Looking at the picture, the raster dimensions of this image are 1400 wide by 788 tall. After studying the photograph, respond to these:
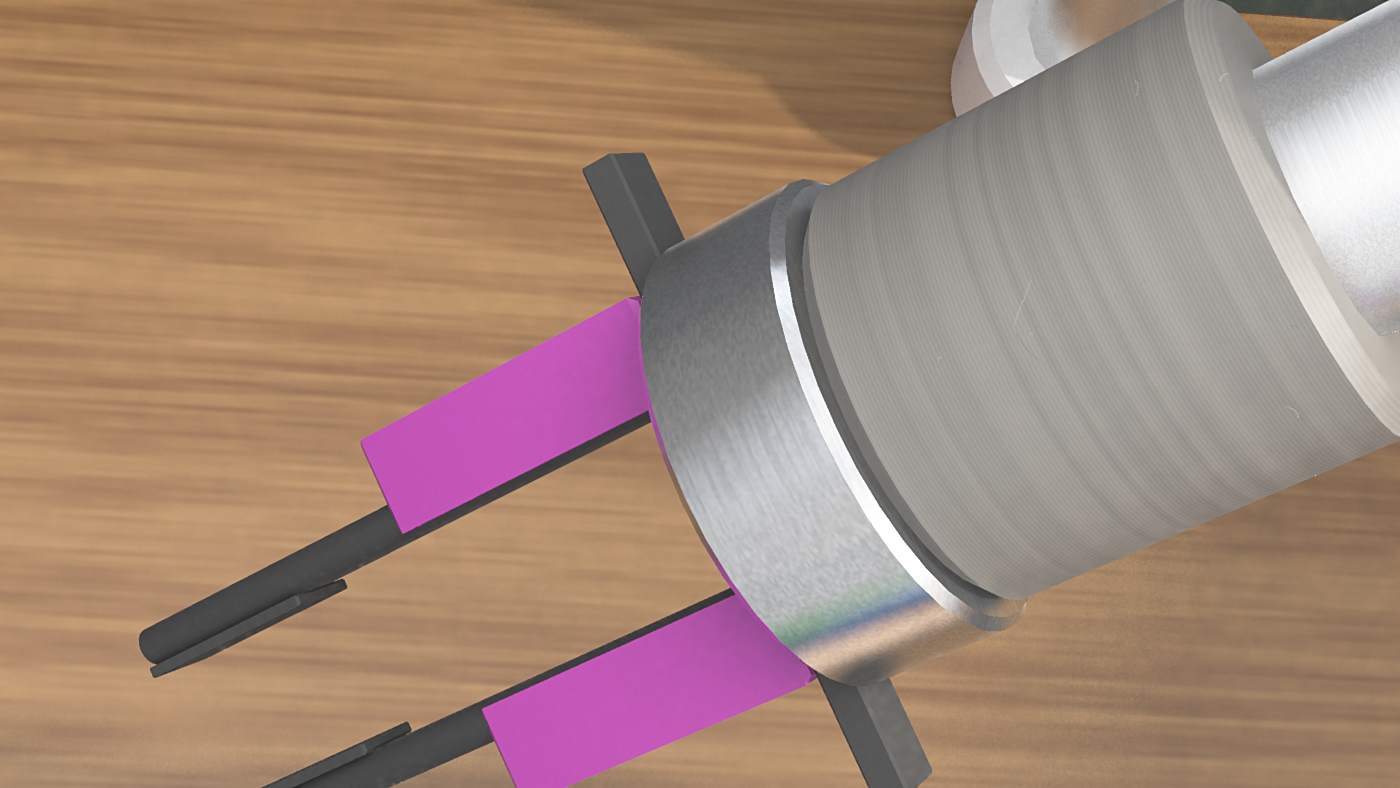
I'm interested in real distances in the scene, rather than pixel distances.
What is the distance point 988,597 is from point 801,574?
32 mm

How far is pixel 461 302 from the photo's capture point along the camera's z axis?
22.25 inches

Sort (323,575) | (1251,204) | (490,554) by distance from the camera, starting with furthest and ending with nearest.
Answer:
(490,554) > (323,575) > (1251,204)

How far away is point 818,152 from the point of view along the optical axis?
593 millimetres

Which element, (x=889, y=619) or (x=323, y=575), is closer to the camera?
(x=889, y=619)

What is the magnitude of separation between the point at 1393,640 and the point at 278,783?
1.028 feet

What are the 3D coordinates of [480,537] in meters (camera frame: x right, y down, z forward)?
(-0.055, 0.036, 0.541)

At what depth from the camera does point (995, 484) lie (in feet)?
0.94

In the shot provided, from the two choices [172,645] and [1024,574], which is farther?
[172,645]

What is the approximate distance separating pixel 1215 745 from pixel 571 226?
0.21 meters

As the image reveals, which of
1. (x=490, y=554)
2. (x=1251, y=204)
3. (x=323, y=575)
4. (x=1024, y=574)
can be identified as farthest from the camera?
(x=490, y=554)

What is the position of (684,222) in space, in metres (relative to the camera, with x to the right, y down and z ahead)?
(-0.004, -0.046, 0.581)

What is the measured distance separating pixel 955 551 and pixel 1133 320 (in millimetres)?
42

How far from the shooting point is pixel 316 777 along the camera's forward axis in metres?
0.37

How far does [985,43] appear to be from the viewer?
572 millimetres

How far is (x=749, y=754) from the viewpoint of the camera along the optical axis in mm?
527

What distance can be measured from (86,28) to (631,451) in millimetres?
190

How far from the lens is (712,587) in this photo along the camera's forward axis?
54.2 cm

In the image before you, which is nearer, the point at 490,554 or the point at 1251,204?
the point at 1251,204

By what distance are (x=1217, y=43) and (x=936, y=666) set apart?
0.938ft

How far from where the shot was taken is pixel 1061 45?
1.827 feet

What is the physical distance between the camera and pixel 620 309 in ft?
1.08

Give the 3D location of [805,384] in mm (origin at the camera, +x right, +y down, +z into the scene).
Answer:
(14, -1, 289)
